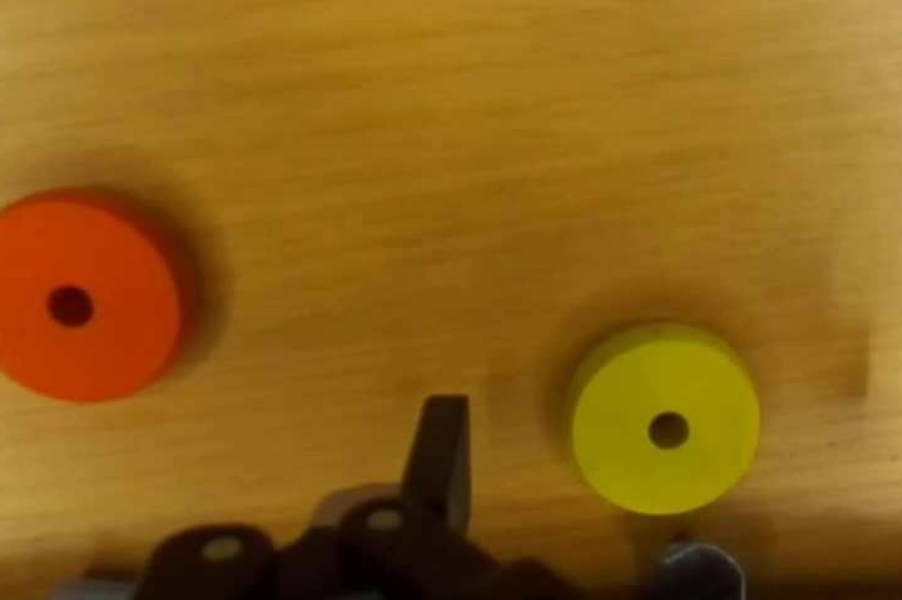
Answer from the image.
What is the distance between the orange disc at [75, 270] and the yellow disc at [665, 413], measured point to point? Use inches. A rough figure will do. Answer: 4
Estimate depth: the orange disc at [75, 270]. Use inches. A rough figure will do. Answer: 6
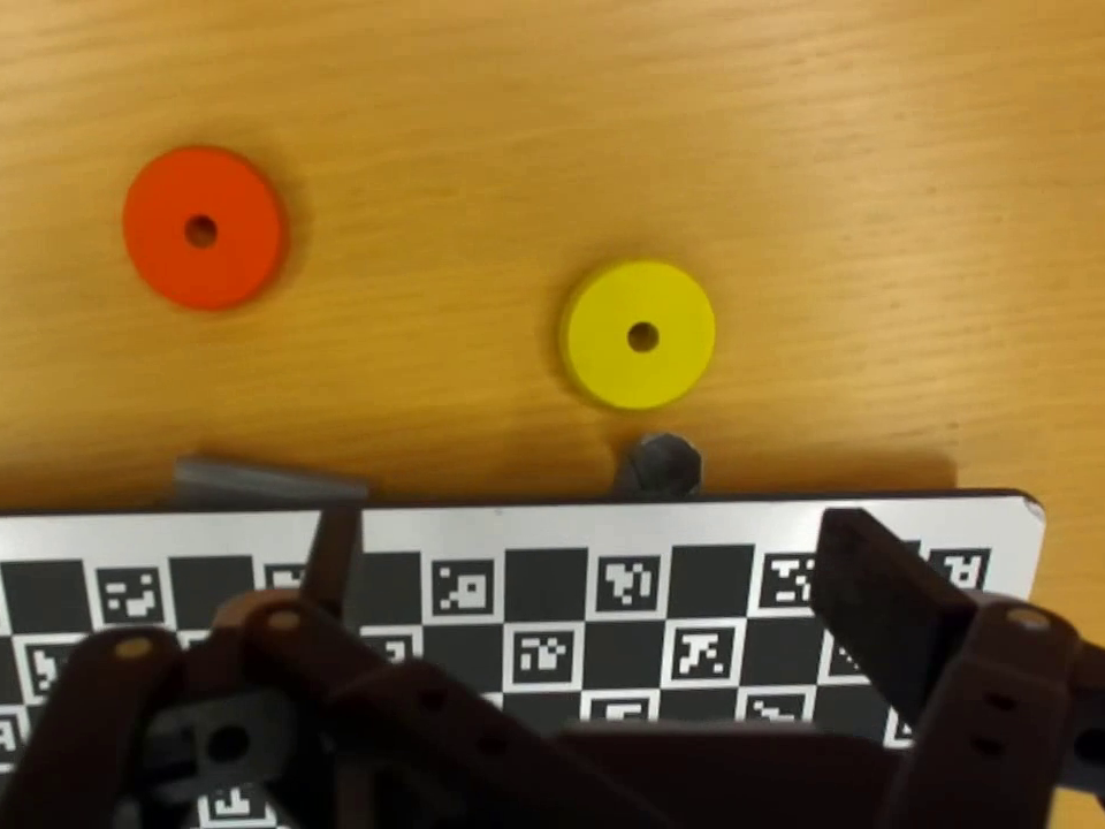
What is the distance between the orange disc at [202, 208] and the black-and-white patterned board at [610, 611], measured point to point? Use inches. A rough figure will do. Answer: 5
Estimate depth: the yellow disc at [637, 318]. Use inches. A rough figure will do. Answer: 8
